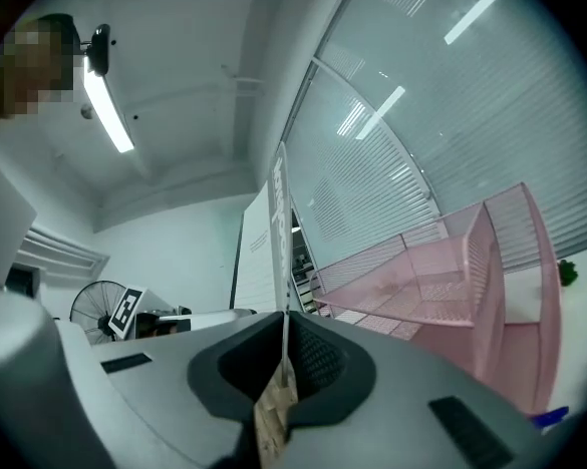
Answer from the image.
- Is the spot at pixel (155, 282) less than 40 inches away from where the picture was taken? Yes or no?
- No
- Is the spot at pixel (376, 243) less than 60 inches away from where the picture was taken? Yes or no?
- Yes
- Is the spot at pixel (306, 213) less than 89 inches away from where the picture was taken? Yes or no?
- Yes
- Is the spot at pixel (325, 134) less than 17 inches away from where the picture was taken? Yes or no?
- No
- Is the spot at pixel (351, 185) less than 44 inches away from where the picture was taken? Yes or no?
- Yes
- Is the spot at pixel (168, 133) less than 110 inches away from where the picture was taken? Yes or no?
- Yes
